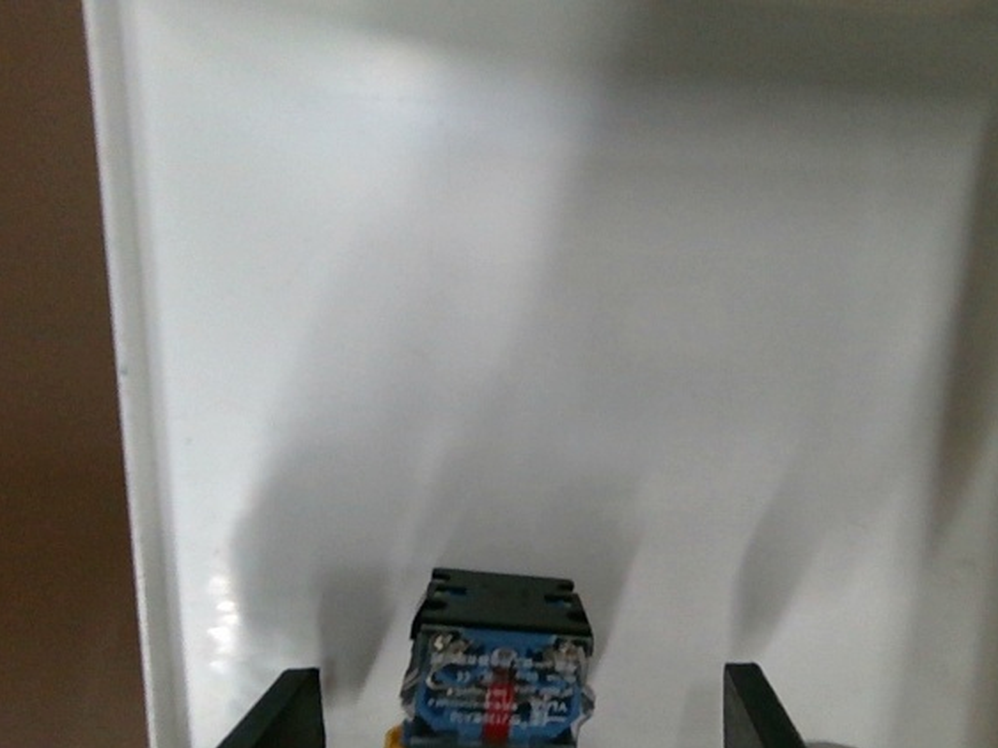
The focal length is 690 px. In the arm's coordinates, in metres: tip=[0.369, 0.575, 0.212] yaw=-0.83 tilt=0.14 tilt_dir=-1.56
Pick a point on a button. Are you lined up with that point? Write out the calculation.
Button: pixel (497, 693)
Spot straight below the gripper: (522, 677)
Offset right in the image ≈ -0.006 m
Offset up in the image ≈ 0.011 m, ignoring height (the point only appears below the landing spot because of the viewpoint)
Image right, in the arm's axes = (cos(yaw), sin(yaw)) = (cos(-0.83), sin(-0.83)) = (0.675, -0.738)
Image up, in the arm's axes = (-sin(yaw), cos(yaw)) = (0.738, 0.675)
Move = offset right * image right + offset up * image up = -0.006 * (0.675, -0.738) + 0.011 * (0.738, 0.675) = (0.004, 0.012) m
Goal = tip + move = (0.369, 0.575) + (0.004, 0.012) = (0.373, 0.587) m
Length of the move = sqrt(0.004^2 + 0.012^2) = 0.013 m
Lined up (within 0.02 m)? 0.013 < 0.02, so yes
